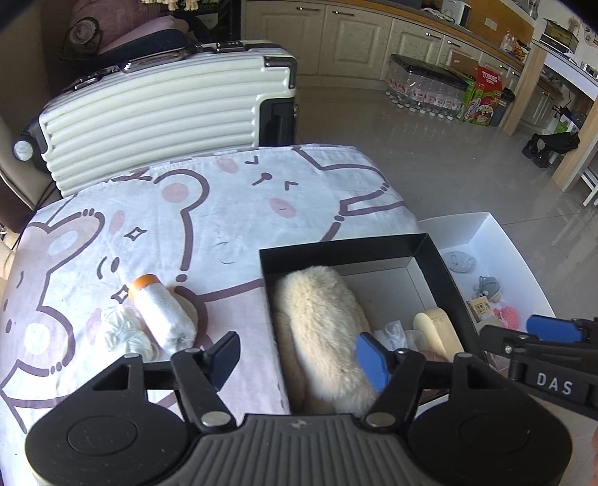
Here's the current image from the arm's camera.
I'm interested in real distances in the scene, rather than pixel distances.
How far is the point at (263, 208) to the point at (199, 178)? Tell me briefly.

It comes to 13 cm.

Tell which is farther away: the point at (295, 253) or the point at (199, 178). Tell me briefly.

I think the point at (199, 178).

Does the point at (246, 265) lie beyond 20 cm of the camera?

Yes

